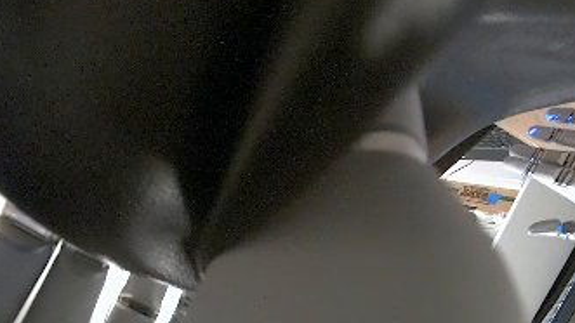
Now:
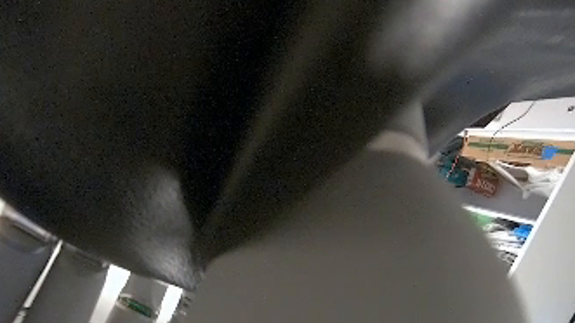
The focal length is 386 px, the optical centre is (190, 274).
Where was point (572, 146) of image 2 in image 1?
[513, 194]
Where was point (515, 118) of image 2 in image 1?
[463, 166]
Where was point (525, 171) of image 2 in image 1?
[474, 213]
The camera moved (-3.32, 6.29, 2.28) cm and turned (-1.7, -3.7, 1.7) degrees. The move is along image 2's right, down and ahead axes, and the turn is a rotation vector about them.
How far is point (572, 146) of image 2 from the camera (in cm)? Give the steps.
Match in image 1: (513, 194)
Lens distortion: small, but non-square pixels can throw off triangulation
Depth by eye ≈ 151.4 cm
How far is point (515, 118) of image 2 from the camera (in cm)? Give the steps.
Match in image 1: (463, 166)
Lens distortion: small, but non-square pixels can throw off triangulation
Depth by eye ≈ 165.6 cm
